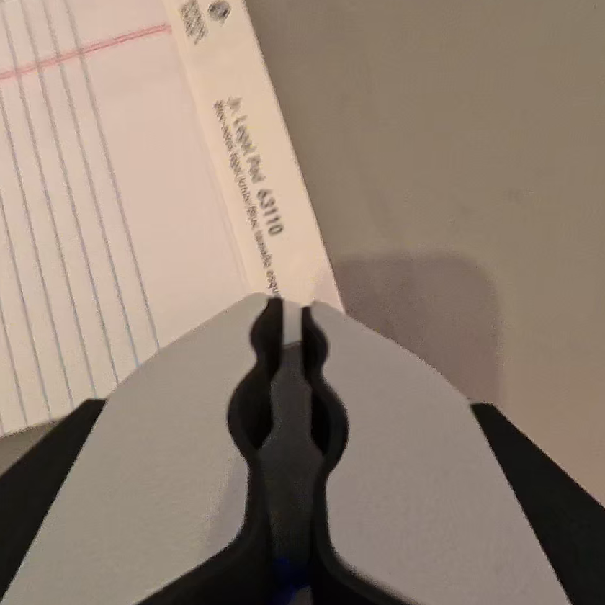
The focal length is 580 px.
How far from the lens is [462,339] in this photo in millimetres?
155

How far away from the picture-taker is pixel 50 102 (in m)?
0.173

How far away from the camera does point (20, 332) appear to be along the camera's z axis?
0.156 meters

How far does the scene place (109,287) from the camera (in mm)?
159
